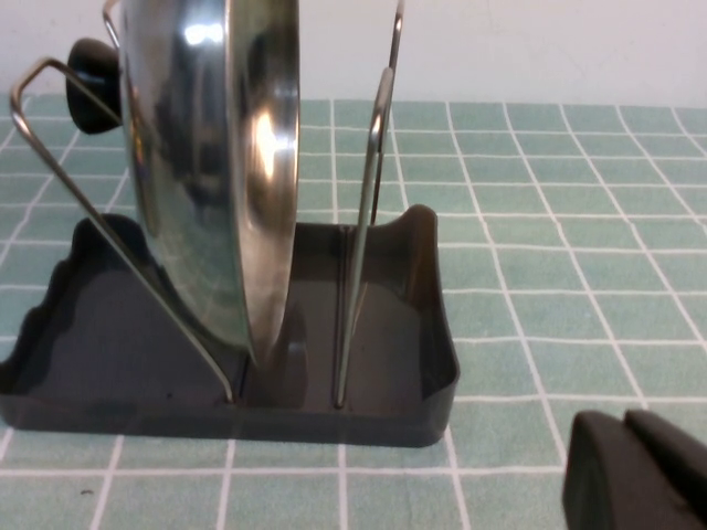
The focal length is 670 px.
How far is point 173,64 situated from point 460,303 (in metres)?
0.25

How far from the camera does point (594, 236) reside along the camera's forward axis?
0.45 m

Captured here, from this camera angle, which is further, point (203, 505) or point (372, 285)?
point (372, 285)

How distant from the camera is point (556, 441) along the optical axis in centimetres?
32.1

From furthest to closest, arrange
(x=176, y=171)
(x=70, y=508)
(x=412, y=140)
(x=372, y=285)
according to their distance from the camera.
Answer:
(x=412, y=140)
(x=372, y=285)
(x=70, y=508)
(x=176, y=171)

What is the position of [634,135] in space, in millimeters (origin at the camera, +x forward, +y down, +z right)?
(566, -121, 237)

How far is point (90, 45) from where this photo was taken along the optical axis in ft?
0.83

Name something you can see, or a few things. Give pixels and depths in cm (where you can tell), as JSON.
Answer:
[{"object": "black round knob", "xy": [94, 72], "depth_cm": 25.0}, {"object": "pot lid", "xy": [211, 166], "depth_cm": 19.6}, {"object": "rack", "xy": [222, 353]}, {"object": "thin wire dividers", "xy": [370, 221]}]

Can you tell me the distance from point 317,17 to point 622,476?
0.51m

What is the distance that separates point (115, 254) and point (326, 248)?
12.5 cm

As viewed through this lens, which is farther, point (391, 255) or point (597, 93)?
point (597, 93)

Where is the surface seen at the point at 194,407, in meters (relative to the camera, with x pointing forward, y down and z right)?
(0.298, 0.057, -0.069)

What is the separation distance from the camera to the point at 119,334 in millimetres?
353

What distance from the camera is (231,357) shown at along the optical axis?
344 mm

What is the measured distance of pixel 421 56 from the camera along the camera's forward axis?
22.24 inches

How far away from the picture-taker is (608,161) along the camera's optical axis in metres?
0.53

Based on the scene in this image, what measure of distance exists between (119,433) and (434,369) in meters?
0.16

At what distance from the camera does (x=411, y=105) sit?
1.905 ft
